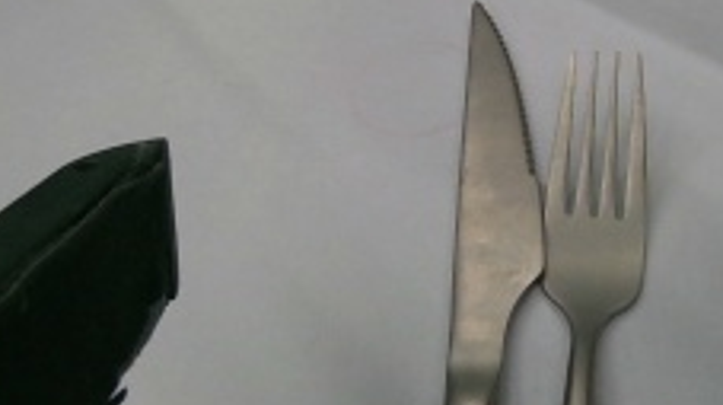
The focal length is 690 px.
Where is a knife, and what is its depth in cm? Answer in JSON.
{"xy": [498, 253], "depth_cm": 16.0}
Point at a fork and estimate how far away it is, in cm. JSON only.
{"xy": [597, 231], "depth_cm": 16.1}
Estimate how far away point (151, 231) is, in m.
0.080
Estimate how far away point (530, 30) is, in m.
0.212
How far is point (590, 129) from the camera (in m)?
0.182
